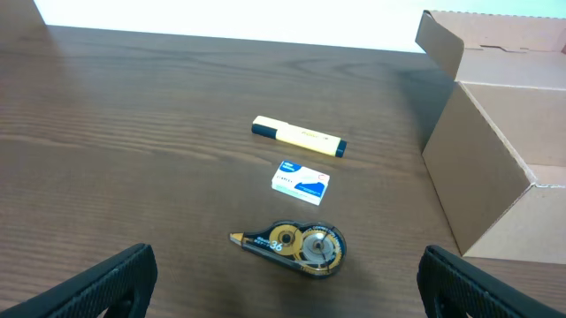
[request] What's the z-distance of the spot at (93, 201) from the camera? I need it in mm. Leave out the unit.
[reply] 277
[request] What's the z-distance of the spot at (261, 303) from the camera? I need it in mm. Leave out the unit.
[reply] 216
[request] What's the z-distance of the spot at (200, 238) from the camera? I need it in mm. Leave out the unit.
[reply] 254
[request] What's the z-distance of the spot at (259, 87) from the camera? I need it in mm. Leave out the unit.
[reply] 447
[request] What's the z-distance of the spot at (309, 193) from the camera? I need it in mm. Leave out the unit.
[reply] 283
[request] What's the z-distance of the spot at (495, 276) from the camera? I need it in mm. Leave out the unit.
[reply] 240
